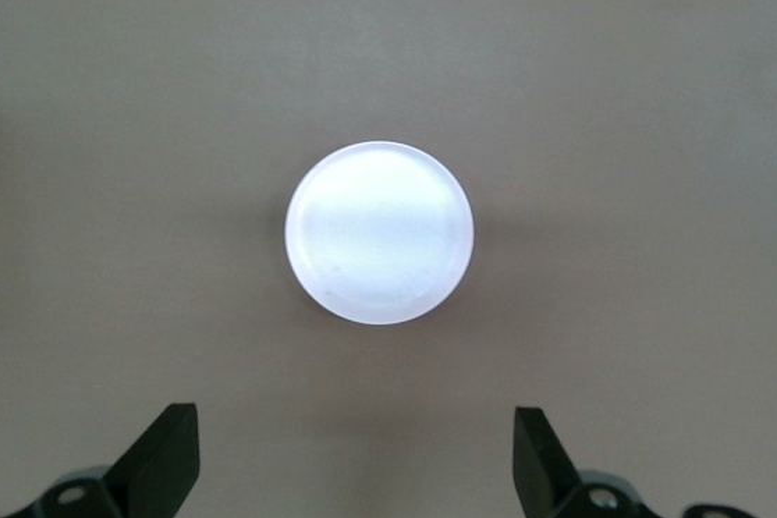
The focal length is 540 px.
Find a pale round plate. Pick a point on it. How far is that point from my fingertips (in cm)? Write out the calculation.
Where the fingertips would meet: at (360, 419), depth ≈ 16.4 cm
Pale round plate: at (379, 230), depth ≈ 54.9 cm
Ahead = object depth - fingertip depth = 54.9 - 16.4 = 38.5 cm
Right of the fingertips ≈ -0.6 cm
Down from the fingertips ≈ -5.3 cm
Distance = sqrt(ahead^2 + right^2 + down^2) = sqrt(38.5^2 + (-0.6)^2 + (-5.3)^2) = 38.9 cm
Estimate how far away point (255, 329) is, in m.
0.565
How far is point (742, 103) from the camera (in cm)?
53.9
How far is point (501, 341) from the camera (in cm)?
57.5
